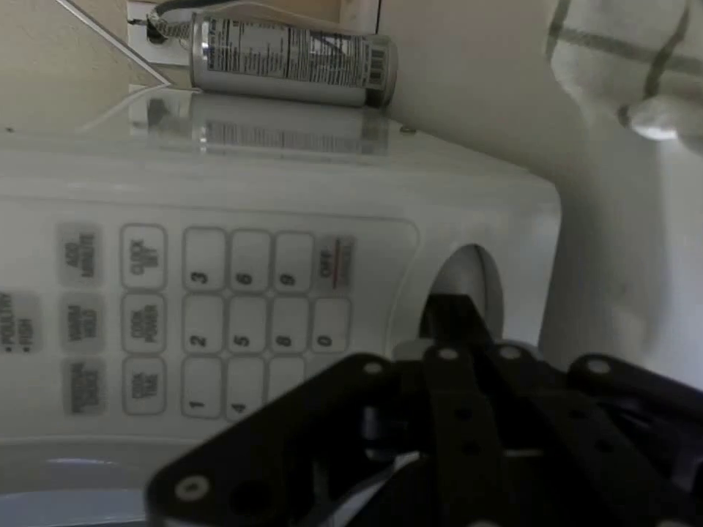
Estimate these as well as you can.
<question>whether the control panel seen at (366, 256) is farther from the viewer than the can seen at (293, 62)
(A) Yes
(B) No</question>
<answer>(B)</answer>
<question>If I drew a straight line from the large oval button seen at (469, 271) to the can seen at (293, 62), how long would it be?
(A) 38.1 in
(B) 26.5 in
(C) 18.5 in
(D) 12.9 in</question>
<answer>(D)</answer>
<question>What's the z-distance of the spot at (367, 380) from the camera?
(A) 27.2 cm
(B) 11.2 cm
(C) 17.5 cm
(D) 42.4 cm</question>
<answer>(B)</answer>
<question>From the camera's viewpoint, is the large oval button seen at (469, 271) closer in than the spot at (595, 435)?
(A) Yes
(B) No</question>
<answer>(B)</answer>
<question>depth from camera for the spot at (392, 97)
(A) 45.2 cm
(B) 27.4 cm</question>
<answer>(A)</answer>
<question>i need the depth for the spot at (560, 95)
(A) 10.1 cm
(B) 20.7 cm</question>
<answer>(B)</answer>
